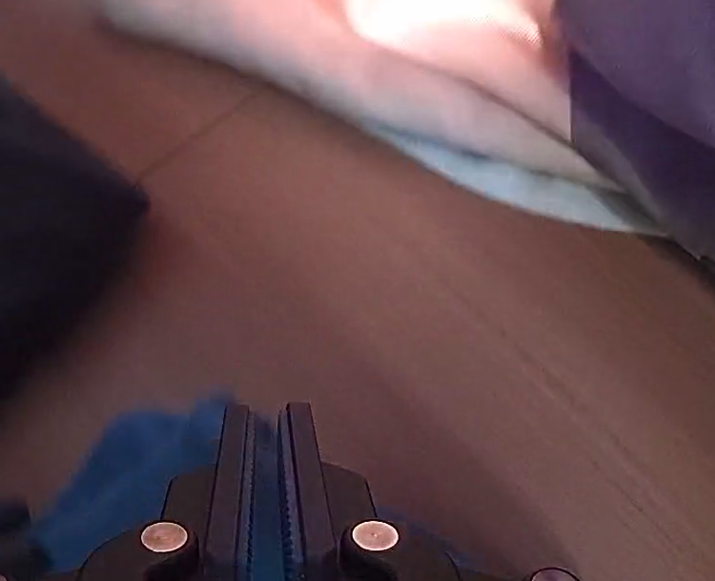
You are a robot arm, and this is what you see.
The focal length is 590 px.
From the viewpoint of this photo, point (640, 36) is 20.0 cm away.
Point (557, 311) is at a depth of 25.3 cm.
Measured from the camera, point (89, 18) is 35.3 cm away.
